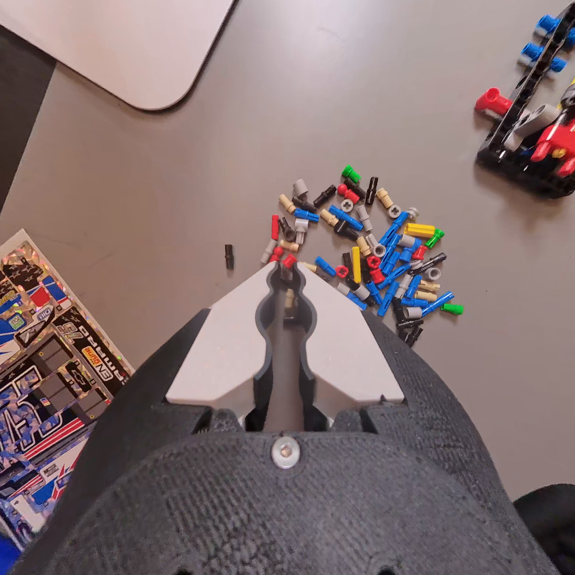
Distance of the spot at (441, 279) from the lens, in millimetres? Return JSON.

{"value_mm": 158}

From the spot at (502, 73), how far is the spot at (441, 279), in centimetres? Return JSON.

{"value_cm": 12.4}

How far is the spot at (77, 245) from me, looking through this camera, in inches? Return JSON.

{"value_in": 6.4}

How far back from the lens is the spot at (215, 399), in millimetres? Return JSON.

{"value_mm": 64}

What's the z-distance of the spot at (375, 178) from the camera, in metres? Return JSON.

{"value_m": 0.147}

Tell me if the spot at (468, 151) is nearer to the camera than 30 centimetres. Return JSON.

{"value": true}

